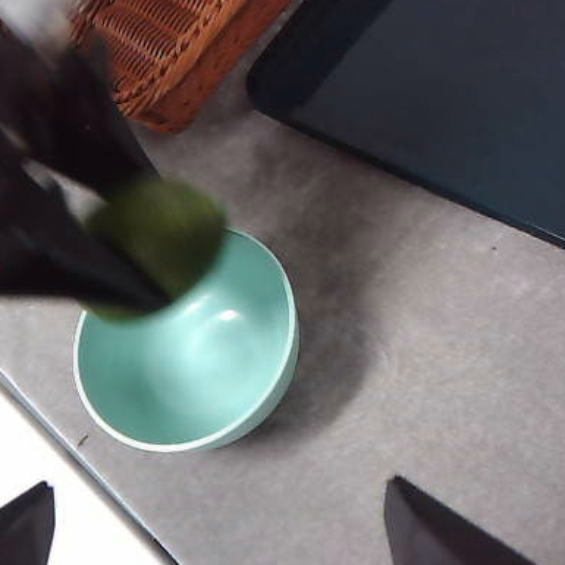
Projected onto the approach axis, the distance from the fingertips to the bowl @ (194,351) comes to 24.7cm.
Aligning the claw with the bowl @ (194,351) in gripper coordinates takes 1.4cm left and 7.0cm down.
